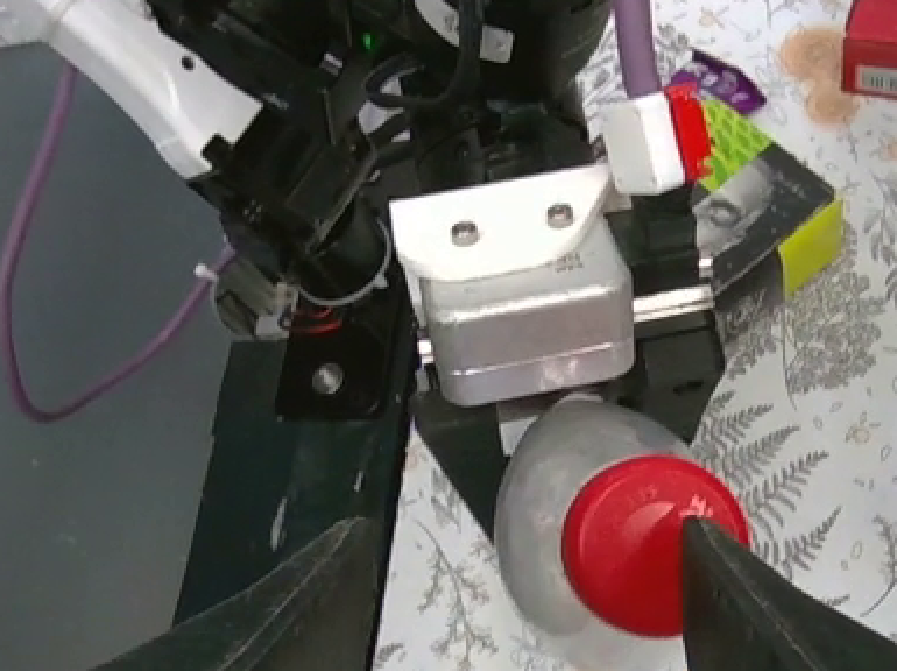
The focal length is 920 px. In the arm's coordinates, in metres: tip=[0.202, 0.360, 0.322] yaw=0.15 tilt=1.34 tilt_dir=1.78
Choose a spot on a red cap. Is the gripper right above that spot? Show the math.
Red cap: at (627, 546)
Where the gripper would land: (590, 621)
Gap right in the picture ≈ 0.015 m
Gap up in the picture ≈ 0.000 m
Picture right, in the arm's axes = (cos(yaw), sin(yaw)) = (cos(0.15), sin(0.15)) = (0.989, 0.149)
Picture up, in the arm's axes = (-sin(yaw), cos(yaw)) = (-0.149, 0.989)
Move = gap right × picture right + gap up × picture up = 0.015 × (0.989, 0.149) + 0.000 × (-0.149, 0.989) = (0.015, 0.002) m
Goal = tip + move = (0.202, 0.360) + (0.015, 0.002) = (0.217, 0.362) m
Distance to move = √(0.015² + 0.002²) = 0.015 m
Lined up (within 0.02 m)? 0.015 < 0.02, so yes
